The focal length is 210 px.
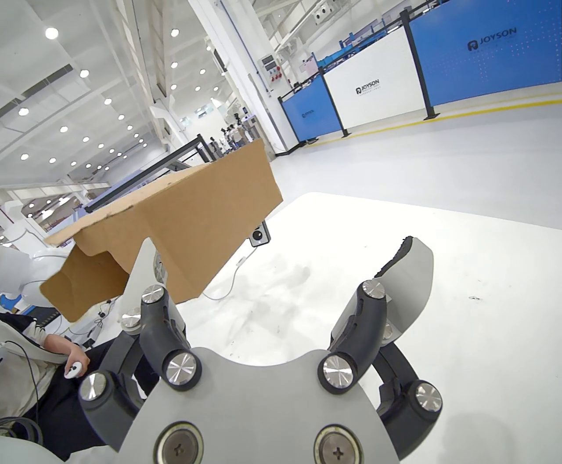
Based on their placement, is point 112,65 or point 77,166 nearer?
point 112,65

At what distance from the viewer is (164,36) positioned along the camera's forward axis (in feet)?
11.013

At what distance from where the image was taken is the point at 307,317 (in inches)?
13.17

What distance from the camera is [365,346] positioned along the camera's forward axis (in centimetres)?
6.2

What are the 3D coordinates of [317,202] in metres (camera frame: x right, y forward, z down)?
(0.138, 0.656, -0.052)

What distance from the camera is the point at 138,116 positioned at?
4708mm

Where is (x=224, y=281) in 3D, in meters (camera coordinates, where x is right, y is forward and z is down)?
(-0.129, 0.556, 0.166)

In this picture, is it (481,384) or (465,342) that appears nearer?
(481,384)

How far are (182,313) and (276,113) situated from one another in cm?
331.3

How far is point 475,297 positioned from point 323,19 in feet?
17.829

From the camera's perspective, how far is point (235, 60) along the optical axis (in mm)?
2801

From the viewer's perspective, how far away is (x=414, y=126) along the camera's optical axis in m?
2.192

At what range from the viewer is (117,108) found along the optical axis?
14.622 ft

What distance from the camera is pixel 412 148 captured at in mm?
1830

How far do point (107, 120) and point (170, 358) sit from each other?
6015 millimetres

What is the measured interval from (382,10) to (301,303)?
4.940 metres

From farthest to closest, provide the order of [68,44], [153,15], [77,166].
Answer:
[77,166] → [153,15] → [68,44]

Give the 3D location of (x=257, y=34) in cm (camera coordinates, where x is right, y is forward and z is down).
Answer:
(-20.2, 275.4, -247.9)

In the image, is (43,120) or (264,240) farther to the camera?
(43,120)

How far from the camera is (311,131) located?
337.2 cm

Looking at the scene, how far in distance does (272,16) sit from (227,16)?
8.234 ft

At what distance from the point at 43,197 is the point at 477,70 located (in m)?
6.941

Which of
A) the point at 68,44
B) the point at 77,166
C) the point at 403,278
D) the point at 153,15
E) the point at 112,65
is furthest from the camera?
the point at 77,166
